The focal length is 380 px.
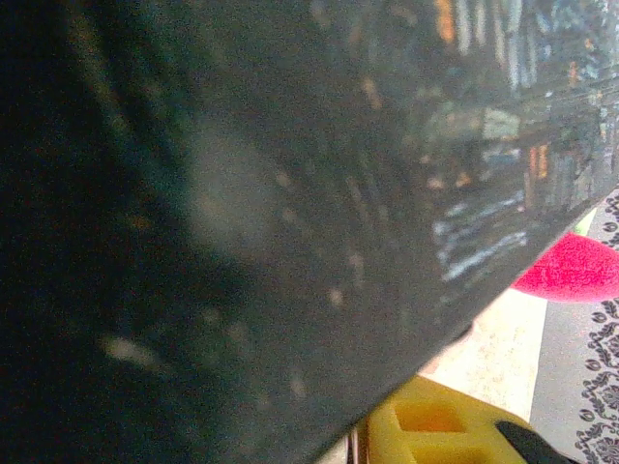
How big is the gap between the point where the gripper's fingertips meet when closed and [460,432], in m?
0.042

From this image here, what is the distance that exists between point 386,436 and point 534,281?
20.2cm

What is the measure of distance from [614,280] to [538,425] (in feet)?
1.264

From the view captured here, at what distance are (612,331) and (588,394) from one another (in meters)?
0.083

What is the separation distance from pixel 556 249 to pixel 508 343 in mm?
168

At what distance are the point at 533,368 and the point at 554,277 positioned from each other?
276 millimetres

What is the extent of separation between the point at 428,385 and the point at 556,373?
52.6cm

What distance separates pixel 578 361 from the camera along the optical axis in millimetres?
471

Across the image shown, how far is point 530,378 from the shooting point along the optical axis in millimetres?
415

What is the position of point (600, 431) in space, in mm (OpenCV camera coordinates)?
(346, 229, 439)

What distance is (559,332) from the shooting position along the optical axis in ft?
1.617

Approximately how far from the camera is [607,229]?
492mm

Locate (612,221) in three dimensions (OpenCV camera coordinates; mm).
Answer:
(405, -17, 492)

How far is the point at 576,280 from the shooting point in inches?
7.89

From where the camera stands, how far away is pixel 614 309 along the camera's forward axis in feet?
1.522

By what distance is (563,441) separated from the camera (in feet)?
1.503

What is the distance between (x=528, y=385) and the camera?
1.356ft

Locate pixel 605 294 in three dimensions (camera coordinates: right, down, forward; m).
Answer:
(0.158, 0.031, 0.197)

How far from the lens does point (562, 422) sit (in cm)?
46.3

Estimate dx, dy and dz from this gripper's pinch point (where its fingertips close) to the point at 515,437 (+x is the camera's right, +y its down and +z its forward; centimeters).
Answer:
(3.1, -0.3, -3.7)
